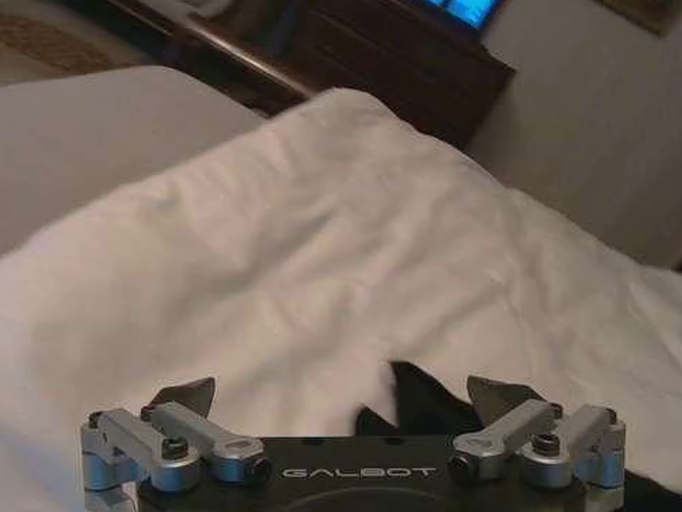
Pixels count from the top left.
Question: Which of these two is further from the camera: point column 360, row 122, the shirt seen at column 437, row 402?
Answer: point column 360, row 122

